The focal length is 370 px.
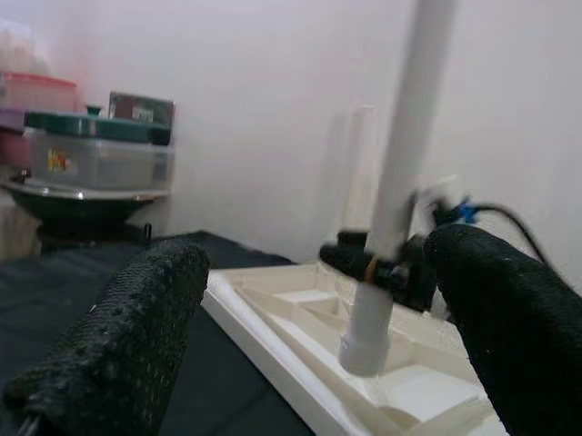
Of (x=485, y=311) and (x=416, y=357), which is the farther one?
(x=416, y=357)

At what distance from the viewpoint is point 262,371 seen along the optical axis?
47.0cm

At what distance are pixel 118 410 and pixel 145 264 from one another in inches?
1.05

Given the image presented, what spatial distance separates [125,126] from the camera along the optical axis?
3.262 feet

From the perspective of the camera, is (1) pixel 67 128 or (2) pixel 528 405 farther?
(1) pixel 67 128

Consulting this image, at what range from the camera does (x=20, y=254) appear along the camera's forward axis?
1.042 metres

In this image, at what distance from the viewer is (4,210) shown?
103.8cm

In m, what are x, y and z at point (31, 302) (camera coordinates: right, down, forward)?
(-0.389, 0.128, 0.546)

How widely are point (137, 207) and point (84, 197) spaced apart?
0.537 ft

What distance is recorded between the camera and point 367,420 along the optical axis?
1.200 ft

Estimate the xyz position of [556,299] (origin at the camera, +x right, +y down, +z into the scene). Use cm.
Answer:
(4.6, 1.4, 6.3)

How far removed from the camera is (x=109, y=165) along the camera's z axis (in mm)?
975

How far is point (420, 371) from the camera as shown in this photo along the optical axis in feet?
1.790

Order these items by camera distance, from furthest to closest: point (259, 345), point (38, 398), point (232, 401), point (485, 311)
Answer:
1. point (259, 345)
2. point (232, 401)
3. point (485, 311)
4. point (38, 398)

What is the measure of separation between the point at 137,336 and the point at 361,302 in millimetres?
274

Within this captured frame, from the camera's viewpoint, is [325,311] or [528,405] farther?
[325,311]

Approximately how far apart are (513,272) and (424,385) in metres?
0.511

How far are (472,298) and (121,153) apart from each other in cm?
105.4

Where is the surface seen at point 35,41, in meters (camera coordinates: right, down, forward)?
(-0.949, -0.650, 1.353)

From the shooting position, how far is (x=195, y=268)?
0.303 feet

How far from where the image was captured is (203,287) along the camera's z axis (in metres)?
0.103

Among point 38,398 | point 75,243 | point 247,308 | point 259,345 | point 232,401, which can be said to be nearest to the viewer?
point 38,398

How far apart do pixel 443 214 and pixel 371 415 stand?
0.227 meters
